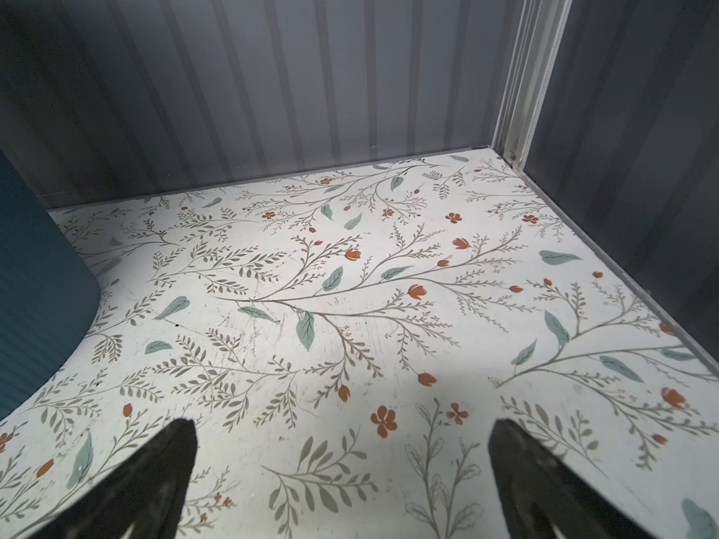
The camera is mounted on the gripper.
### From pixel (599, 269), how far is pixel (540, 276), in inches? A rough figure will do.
2 inches

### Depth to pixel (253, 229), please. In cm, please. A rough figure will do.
34 centimetres

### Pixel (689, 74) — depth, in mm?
243 millimetres

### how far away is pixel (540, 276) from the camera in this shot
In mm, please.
265 millimetres

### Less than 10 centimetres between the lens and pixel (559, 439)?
no

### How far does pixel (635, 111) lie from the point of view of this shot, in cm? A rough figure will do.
29 centimetres

